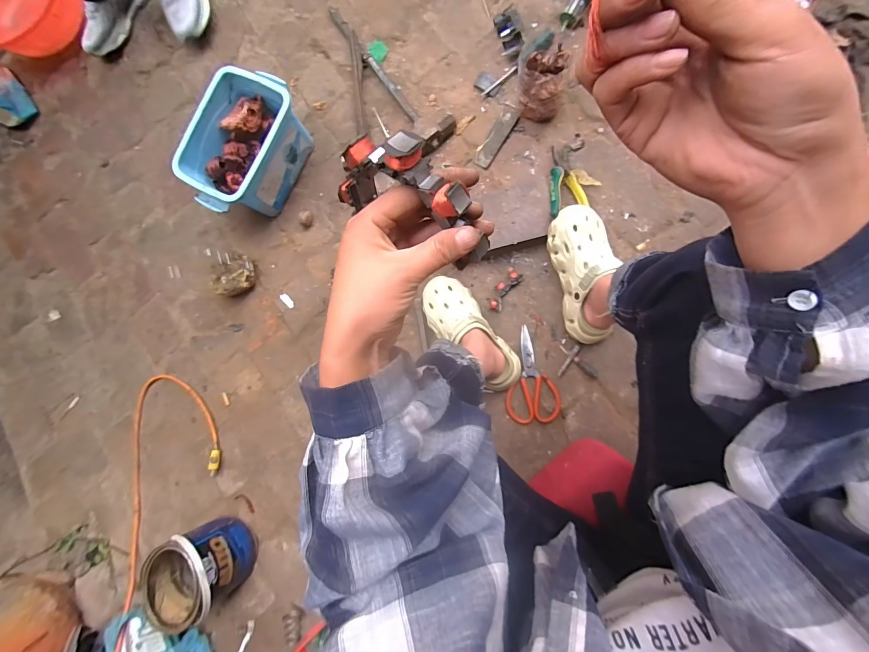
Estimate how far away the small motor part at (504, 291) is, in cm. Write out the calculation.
Endpoints: (517, 271), (489, 309)
Physical span ≈ 10.0 cm
Apparent span = √((517 − 489)² + (309 − 271)²) = 47 px
Focal length ≈ 370 px
Depth = focal length × physical span / apparent span = 370 × 10.0 / 47 = 78.7 cm
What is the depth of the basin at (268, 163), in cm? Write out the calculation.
Endpoints: (279, 77), (212, 211)
Physical span ≈ 33.2 cm
Apparent span = √((279 − 212)² + (211 − 77)²) = 150 px
Depth = focal length × physical span / apparent span = 370 × 33.2 / 150 = 81.9 cm
